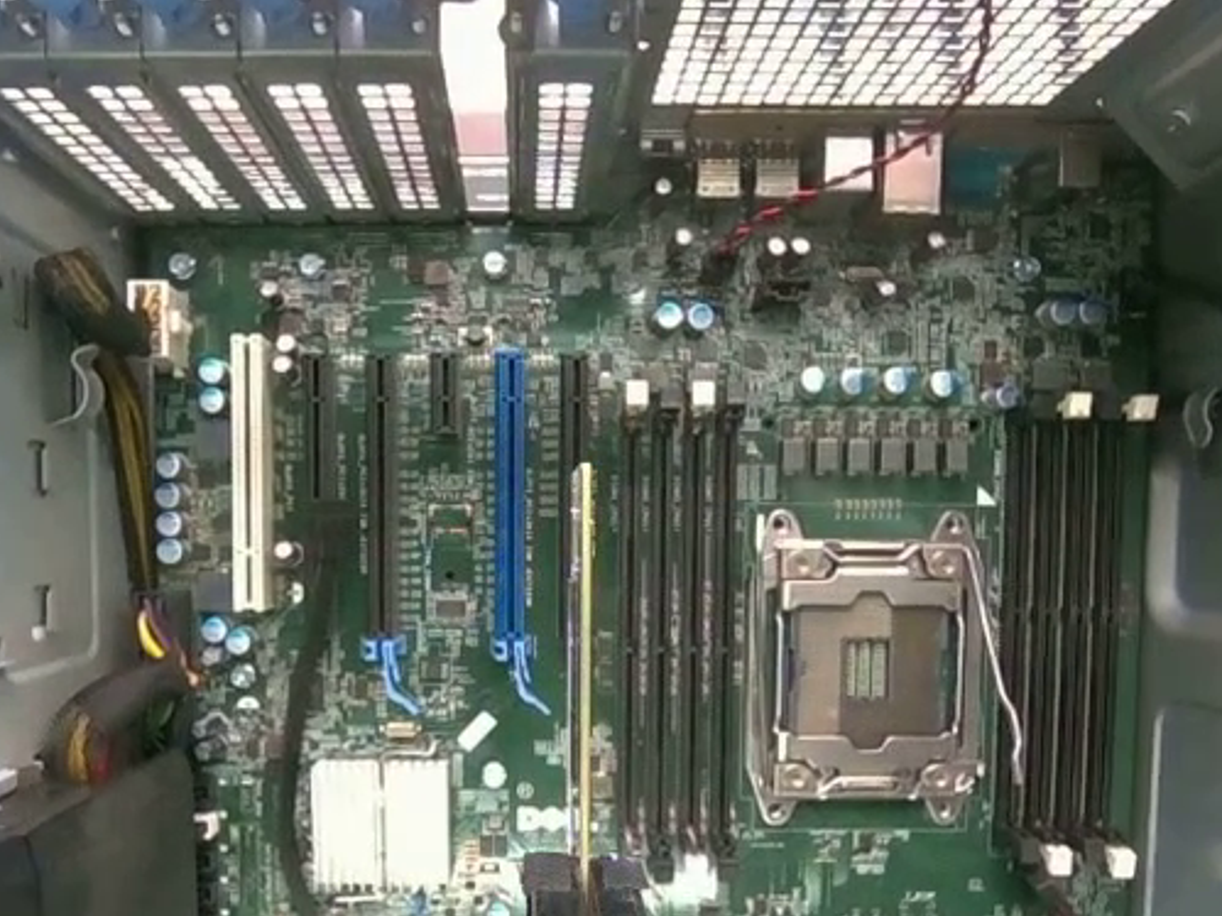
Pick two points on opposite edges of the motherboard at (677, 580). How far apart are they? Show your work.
True span ≈ 31.7 cm
Endpoints: (160, 559), (1137, 600)
Span in pixels = √((1137 - 160)² + (600 - 559)²) = 978 px
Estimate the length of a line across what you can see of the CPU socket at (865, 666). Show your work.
True span ≈ 8.3 cm
Endpoints: (865, 542), (865, 799)
Span in pixels = 799 - 542 = 257 px
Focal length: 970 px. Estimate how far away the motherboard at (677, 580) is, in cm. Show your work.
Distance from the camera = focal length × true span / span in pixels = 970 × 31.7 / 978 = 31.4 cm
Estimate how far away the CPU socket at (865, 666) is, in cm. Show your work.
Distance from the camera = focal length × true span / span in pixels = 970 × 8.3 / 257 = 31.3 cm
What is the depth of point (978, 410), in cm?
31.0
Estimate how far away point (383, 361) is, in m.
0.307
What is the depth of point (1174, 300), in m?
0.300
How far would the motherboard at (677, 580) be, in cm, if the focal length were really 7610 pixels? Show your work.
Distance from the camera = focal length × true span / span in pixels = 7610 × 31.7 / 978 = 246.7 cm
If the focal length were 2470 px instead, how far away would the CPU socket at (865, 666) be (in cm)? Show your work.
Distance from the camera = focal length × true span / span in pixels = 2470 × 8.3 / 257 = 79.8 cm
